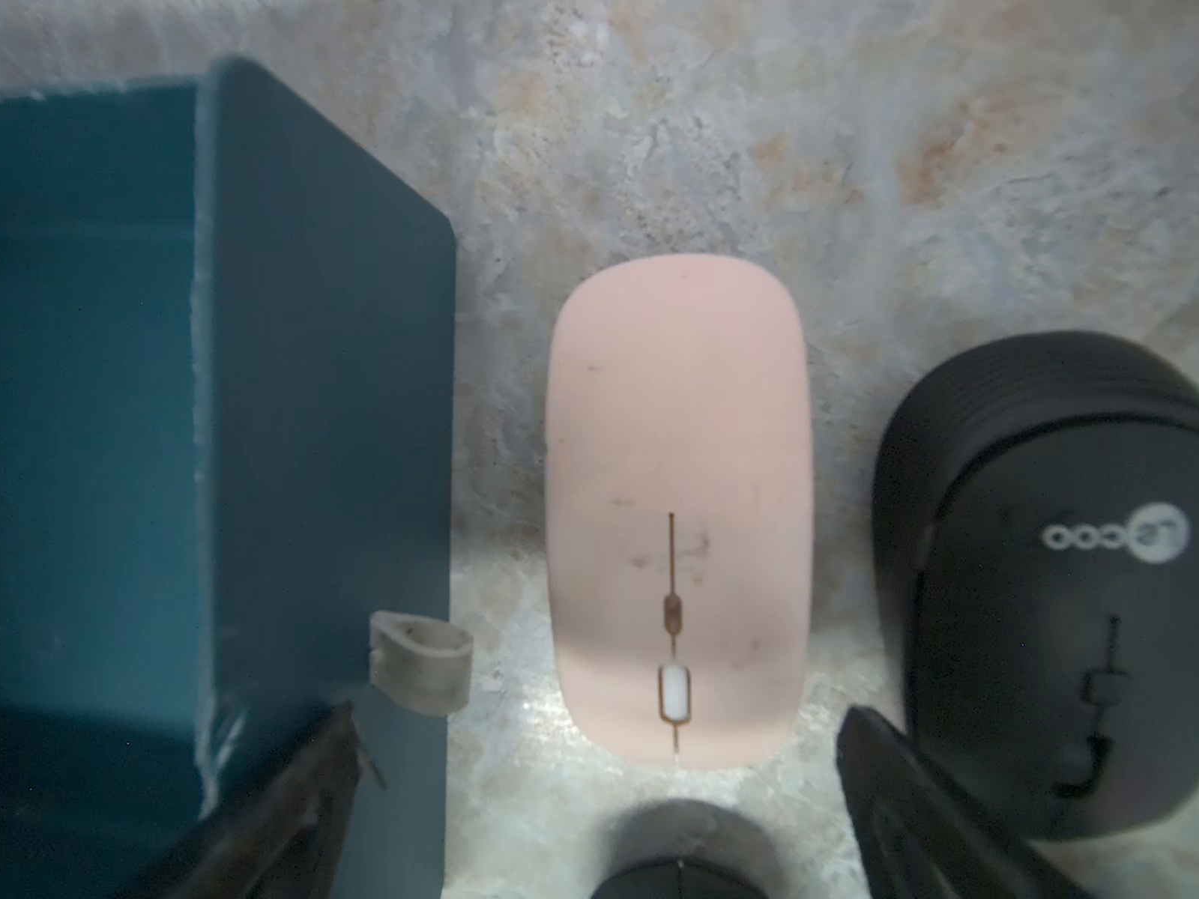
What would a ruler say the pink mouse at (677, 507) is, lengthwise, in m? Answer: I'd say 0.108m.
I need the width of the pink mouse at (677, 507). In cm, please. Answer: Probably around 5.6cm.
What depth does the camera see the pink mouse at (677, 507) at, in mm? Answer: Roughly 104mm.
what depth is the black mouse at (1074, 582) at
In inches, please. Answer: It's roughly 3.4in from the lens.
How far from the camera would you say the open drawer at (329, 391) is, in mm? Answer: Somewhere near 87mm.
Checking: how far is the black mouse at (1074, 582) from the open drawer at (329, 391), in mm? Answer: Close to 133mm.
